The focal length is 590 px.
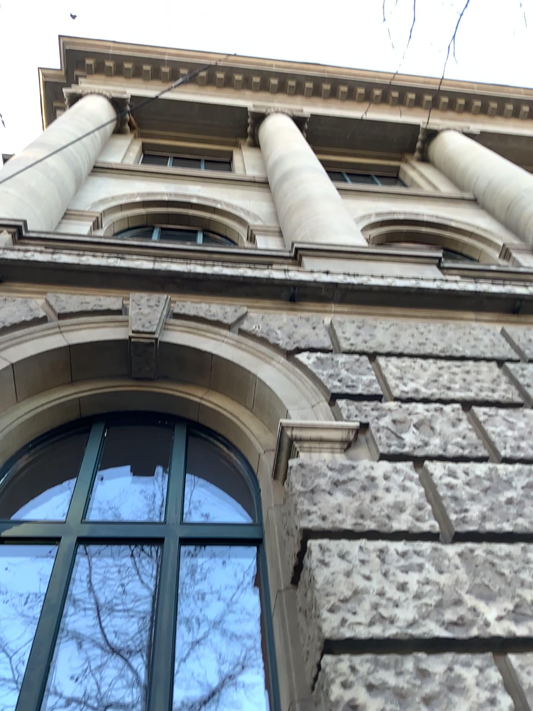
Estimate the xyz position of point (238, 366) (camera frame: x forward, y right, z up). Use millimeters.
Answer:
(3809, -171, -114)

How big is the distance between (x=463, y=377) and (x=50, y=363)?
2.65 m

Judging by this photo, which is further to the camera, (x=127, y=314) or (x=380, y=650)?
(x=127, y=314)

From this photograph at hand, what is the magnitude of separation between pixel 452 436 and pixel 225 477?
5.87 feet

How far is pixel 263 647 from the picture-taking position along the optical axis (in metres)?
2.80

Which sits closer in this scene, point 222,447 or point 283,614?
point 283,614

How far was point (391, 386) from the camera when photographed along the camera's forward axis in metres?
3.67

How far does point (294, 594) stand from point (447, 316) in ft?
9.05

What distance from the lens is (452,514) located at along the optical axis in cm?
277

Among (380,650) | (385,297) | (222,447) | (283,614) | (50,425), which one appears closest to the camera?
(380,650)

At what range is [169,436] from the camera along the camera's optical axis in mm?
4008

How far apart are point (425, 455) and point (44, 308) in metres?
2.60

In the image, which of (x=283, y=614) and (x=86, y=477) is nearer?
(x=283, y=614)

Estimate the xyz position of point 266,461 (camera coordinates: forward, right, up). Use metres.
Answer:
(3.54, 0.01, -0.67)

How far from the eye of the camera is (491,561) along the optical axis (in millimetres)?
2551

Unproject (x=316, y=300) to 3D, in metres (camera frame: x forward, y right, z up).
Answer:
(4.58, 0.40, 0.38)

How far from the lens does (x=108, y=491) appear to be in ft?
15.1

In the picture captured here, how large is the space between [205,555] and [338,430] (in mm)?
1003

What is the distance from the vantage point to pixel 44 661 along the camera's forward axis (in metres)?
2.59

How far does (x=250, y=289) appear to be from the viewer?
4527mm

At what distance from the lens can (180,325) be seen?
4.13 m

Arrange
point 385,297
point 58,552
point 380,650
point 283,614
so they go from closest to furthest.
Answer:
point 380,650 < point 283,614 < point 58,552 < point 385,297

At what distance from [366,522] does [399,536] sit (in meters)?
0.15
